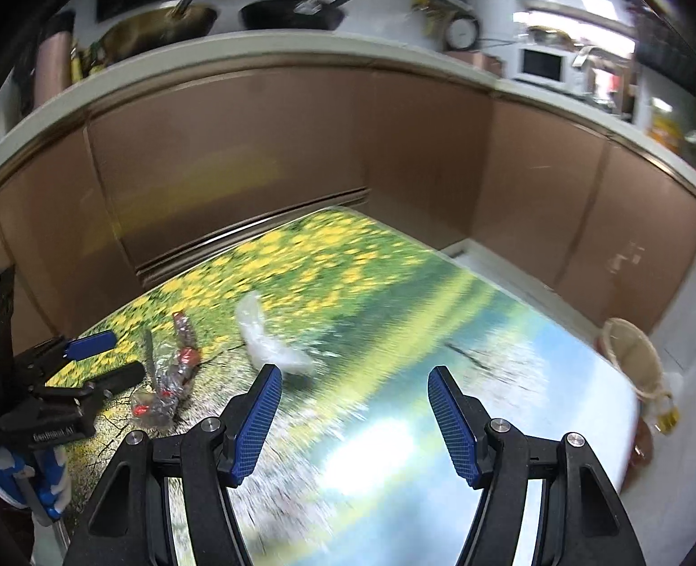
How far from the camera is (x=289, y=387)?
22.7 cm

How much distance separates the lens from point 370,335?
27.3 cm

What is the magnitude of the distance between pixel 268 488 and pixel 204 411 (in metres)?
0.091

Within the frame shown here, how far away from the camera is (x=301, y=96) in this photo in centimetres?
44.1

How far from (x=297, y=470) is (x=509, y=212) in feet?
3.553

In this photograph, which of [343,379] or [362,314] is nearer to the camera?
[343,379]

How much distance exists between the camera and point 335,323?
0.287 m

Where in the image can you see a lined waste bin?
[634, 356]

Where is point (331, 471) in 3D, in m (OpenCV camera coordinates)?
(-0.013, 0.138, 0.170)

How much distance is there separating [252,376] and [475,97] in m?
0.984

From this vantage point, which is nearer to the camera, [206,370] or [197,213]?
[206,370]

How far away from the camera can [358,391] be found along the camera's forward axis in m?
0.225

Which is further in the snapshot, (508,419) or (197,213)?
(197,213)

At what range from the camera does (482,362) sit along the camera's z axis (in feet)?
0.791

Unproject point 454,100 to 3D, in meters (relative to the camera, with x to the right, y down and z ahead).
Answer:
(0.312, -0.553, 0.660)

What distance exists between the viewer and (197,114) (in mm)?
351

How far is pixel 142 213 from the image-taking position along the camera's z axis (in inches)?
14.95

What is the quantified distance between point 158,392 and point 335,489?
0.178m
